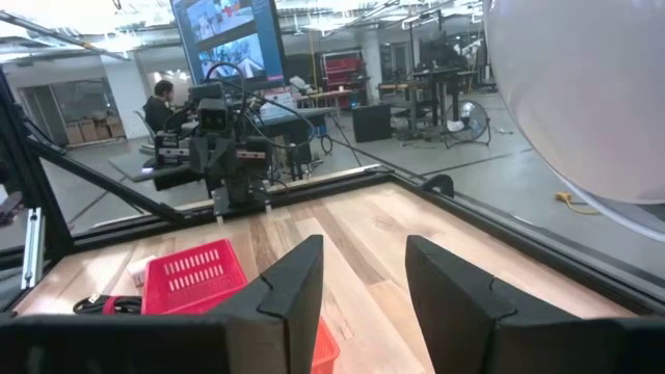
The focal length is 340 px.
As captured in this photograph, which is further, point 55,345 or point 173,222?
point 173,222

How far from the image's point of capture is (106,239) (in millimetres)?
686

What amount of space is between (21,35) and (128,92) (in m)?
1.054

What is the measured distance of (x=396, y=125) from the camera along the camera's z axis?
441.7 centimetres

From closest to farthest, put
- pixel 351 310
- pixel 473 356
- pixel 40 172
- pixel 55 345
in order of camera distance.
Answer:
pixel 55 345 → pixel 473 356 → pixel 351 310 → pixel 40 172

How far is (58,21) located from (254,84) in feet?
12.352

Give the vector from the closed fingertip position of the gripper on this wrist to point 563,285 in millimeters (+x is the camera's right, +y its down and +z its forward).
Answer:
(268, 98, 293)

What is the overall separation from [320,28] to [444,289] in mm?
4419

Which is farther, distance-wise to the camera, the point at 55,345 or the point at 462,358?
the point at 462,358

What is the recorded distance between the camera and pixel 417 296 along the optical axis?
94mm

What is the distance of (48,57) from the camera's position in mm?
3543

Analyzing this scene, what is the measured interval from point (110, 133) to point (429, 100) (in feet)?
12.650

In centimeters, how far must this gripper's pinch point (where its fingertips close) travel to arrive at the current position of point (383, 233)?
48.8

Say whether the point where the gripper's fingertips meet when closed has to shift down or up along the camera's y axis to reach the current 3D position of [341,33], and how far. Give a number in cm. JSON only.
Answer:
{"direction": "up", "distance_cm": 191.3}

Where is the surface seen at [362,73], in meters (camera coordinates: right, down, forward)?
(0.361, -1.456, 4.234)

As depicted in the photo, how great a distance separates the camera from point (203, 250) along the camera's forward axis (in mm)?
498

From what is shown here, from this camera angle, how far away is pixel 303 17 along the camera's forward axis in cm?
397.8

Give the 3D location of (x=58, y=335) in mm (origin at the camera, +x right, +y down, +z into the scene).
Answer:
(-29, 15, 35)

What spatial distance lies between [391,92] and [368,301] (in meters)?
4.185

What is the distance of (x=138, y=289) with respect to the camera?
1.686 ft

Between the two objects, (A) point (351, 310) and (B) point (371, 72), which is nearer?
(A) point (351, 310)

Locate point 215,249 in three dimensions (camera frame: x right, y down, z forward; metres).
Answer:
(-0.176, 0.092, 0.503)

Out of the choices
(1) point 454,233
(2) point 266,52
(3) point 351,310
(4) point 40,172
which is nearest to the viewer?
(3) point 351,310

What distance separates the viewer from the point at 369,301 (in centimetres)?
42.0

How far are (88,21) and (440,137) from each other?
4180 mm

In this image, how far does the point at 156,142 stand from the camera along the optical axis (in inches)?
21.75

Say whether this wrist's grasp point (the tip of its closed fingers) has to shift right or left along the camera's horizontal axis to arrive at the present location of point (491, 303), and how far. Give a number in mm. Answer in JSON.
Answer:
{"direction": "right", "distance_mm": 19}
